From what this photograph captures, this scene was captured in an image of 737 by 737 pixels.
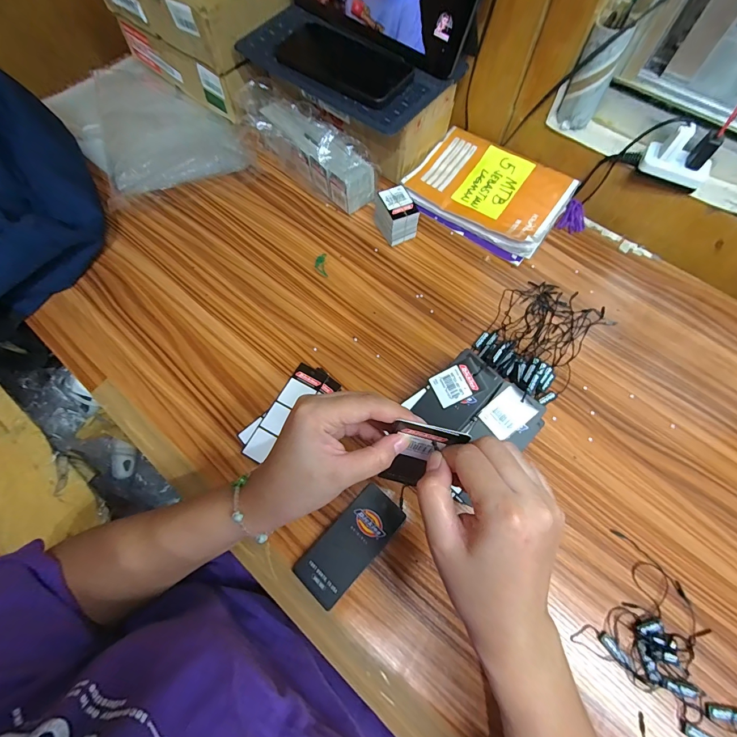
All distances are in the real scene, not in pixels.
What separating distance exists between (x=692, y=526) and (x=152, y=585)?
19.51 inches

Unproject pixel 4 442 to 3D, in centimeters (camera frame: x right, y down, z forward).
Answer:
(-39.5, 8.0, 39.1)

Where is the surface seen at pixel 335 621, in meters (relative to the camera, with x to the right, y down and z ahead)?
(-0.030, 0.233, 0.332)

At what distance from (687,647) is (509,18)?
67.9 cm

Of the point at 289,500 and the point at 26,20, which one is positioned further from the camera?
the point at 26,20

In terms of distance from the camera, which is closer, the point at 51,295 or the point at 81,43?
the point at 51,295

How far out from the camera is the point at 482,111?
1.706ft

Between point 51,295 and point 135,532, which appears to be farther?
point 51,295

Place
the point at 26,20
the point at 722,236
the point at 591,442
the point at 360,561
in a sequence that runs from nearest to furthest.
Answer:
1. the point at 360,561
2. the point at 591,442
3. the point at 722,236
4. the point at 26,20

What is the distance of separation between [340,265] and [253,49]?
1.016 ft

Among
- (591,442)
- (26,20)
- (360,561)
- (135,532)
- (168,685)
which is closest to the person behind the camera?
(168,685)

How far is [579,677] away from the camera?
321mm

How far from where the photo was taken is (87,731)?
17.0 centimetres

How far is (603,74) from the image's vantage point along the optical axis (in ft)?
1.36

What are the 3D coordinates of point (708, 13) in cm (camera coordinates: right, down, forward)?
(35.4, -37.0, 37.6)

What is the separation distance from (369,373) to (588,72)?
43.0 centimetres

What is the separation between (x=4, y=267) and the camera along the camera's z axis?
0.42 metres

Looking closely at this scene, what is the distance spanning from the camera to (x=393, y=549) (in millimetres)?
352

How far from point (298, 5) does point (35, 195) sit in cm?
45.5

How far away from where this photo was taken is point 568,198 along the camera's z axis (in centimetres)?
49.5

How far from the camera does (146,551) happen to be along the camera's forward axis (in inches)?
10.20

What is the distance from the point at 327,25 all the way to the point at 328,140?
0.556 feet

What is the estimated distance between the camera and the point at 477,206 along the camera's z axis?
1.648 feet
